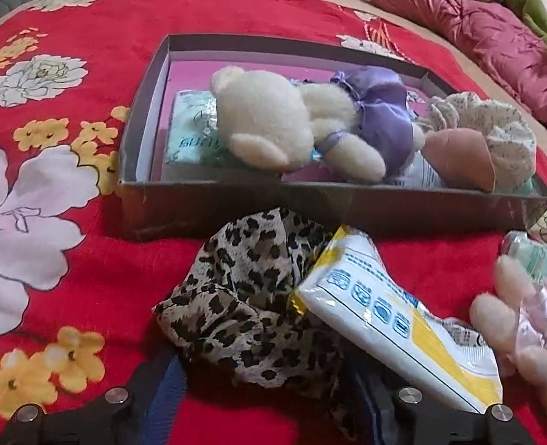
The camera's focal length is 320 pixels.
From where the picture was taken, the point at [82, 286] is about 0.104 meters away.
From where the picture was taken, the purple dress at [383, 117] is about 0.135 meters away.
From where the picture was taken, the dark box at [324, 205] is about 0.138 meters away.
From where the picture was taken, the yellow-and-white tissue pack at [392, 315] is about 0.091 meters away.
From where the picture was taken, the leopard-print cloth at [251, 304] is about 0.104 meters away.
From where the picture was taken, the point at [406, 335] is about 0.088 meters away.
